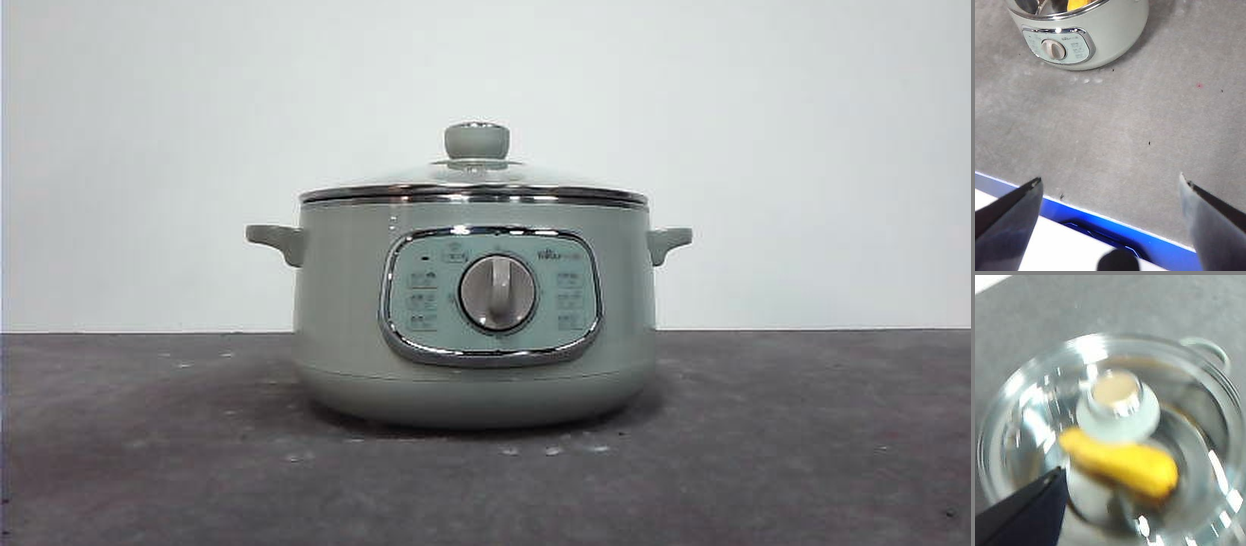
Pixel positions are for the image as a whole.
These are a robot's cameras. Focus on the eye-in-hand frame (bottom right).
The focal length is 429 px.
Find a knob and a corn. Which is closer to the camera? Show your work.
Knob: pixel (1116, 400), depth ≈ 34.2 cm
Corn: pixel (1120, 460), depth ≈ 42.7 cm
Compare the depths: 34.2 < 42.7
Answer: knob
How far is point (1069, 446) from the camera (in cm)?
44.4
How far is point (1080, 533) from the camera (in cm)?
40.5
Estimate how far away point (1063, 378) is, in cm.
43.5
